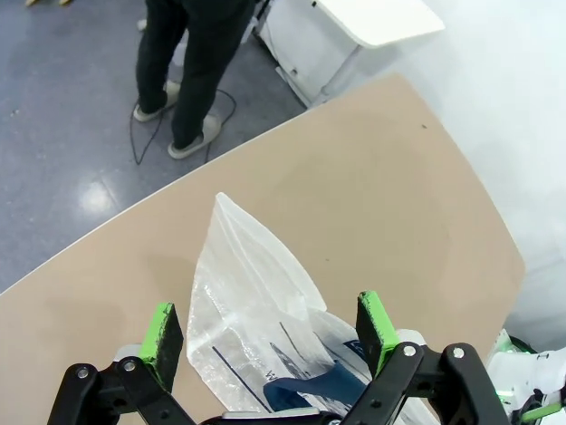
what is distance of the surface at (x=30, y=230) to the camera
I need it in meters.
1.035

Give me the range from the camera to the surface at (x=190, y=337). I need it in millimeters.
353

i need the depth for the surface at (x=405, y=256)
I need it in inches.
19.8

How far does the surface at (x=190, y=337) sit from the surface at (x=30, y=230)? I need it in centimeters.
113.2

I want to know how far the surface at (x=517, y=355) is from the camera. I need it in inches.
25.5

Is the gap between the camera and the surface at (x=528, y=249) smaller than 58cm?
no

